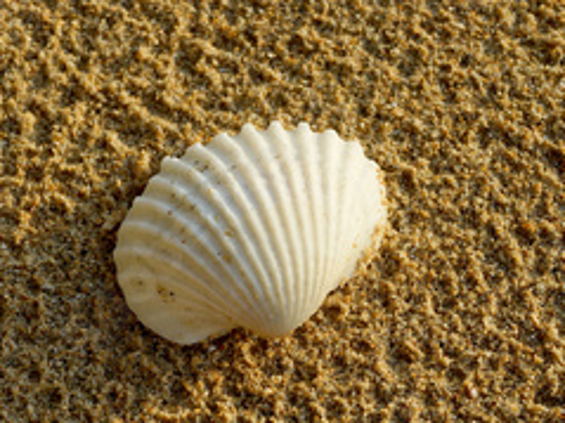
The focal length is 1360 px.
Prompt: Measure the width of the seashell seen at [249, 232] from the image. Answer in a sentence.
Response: The span of the seashell seen at [249, 232] from edge to edge is 3.9 centimeters.

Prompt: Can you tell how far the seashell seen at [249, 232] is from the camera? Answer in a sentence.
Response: From the viewpoint of this photo, the seashell seen at [249, 232] is 18.6 centimeters away.

